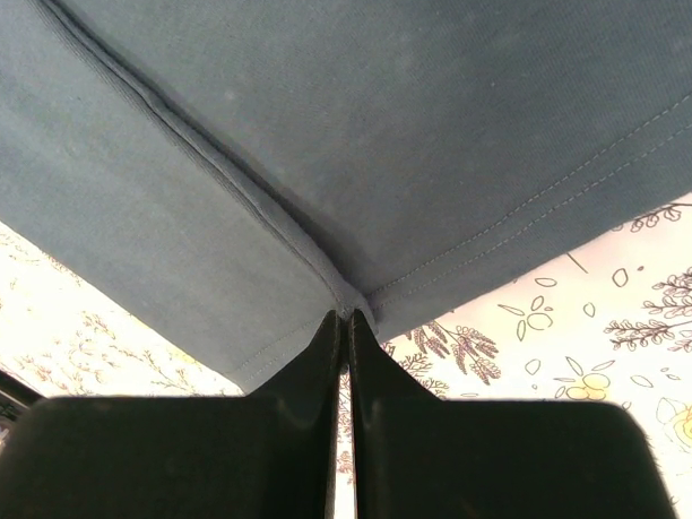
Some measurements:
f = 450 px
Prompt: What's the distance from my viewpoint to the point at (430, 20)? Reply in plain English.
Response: Its depth is about 101 millimeters.

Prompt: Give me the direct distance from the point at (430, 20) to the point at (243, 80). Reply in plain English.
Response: Best guess: 52 millimeters.

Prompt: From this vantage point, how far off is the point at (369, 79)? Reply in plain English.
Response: It's roughly 112 millimeters from the lens.

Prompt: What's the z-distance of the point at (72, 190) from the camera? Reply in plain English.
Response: I'd estimate 164 millimeters.

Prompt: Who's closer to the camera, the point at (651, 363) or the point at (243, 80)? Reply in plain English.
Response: The point at (243, 80) is nearer the lens.

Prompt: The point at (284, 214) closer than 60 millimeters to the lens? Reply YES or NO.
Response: NO.

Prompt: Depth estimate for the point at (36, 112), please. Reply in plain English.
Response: 147 millimeters or so.

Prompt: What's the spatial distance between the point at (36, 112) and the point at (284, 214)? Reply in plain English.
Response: approx 89 millimeters

